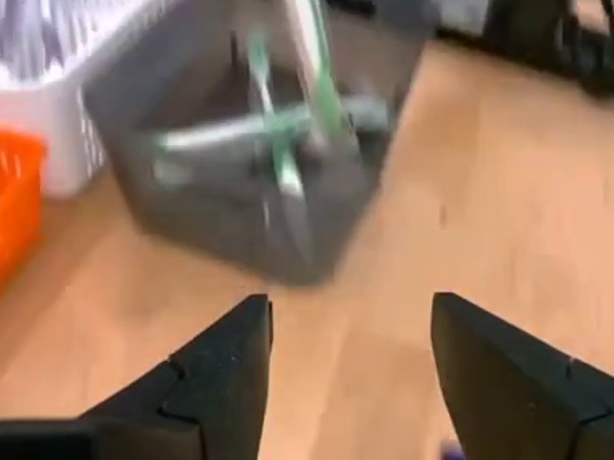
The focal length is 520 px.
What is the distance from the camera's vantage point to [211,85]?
1.157ft

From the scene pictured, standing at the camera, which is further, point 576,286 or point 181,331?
point 576,286

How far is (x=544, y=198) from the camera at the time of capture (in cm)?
33.8

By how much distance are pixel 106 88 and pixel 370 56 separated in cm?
16.4

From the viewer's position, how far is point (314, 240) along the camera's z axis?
0.778ft

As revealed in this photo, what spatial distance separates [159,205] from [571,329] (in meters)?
0.226

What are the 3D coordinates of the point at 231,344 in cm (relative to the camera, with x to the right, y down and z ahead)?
(-1.2, 1.8, 8.0)

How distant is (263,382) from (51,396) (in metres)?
0.171

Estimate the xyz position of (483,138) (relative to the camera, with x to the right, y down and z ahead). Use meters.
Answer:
(0.125, -0.065, 0.367)

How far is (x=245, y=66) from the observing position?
1.175 ft

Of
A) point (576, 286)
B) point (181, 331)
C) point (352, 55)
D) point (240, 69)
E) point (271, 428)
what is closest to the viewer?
point (271, 428)

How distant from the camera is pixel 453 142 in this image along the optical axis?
36.0 centimetres

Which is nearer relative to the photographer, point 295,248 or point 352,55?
point 295,248

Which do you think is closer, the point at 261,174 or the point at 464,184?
the point at 261,174

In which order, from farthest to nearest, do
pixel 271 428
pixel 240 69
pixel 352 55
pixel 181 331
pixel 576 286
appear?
pixel 240 69
pixel 352 55
pixel 576 286
pixel 181 331
pixel 271 428

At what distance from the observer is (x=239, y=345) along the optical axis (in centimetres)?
7.9

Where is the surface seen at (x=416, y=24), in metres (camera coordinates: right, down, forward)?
(0.067, -0.126, 0.314)

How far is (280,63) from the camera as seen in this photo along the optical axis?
353 millimetres

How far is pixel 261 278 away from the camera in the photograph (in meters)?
0.271

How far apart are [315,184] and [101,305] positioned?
137 millimetres

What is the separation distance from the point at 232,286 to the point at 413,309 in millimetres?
95

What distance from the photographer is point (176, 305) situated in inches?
10.09

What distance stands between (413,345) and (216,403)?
0.693ft
